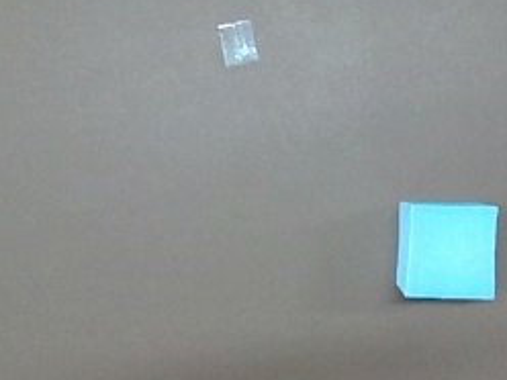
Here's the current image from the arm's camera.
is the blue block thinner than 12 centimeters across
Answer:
yes
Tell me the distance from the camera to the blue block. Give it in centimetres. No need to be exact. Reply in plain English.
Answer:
The scene depth at the blue block is 53 centimeters.
